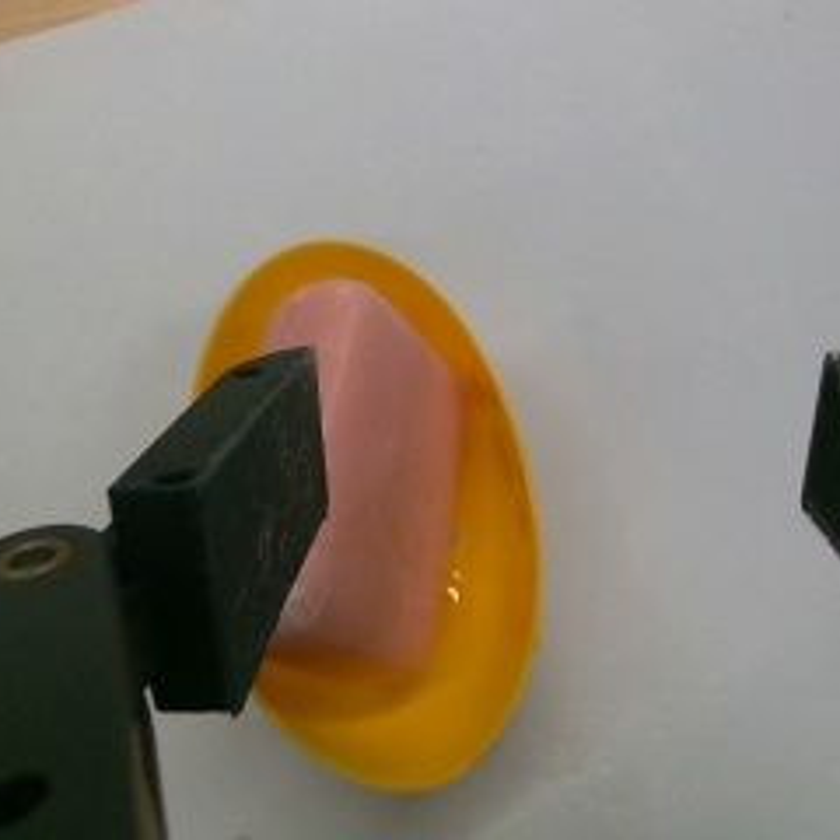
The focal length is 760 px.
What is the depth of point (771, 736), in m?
0.20
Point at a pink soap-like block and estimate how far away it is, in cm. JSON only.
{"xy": [362, 610], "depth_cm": 15.1}
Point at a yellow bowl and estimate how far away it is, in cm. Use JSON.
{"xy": [397, 726], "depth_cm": 15.7}
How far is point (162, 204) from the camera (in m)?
0.26
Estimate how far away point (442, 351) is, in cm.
19.0
